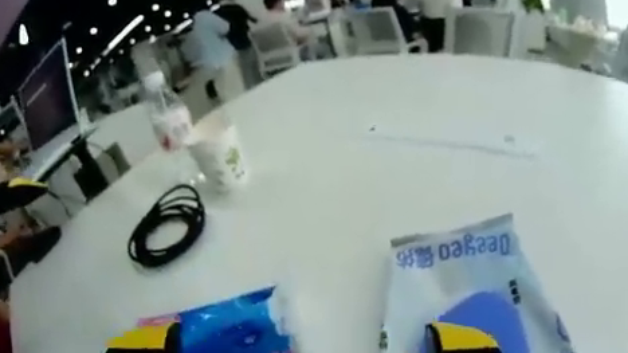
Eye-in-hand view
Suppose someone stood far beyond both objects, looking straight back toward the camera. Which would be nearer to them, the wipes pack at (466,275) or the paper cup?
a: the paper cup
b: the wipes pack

a: the paper cup

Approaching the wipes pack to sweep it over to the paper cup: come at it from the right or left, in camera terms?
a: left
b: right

b: right

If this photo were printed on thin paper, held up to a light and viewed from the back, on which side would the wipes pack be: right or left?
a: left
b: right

a: left

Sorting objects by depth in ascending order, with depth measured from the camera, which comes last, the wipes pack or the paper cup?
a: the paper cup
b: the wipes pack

a: the paper cup

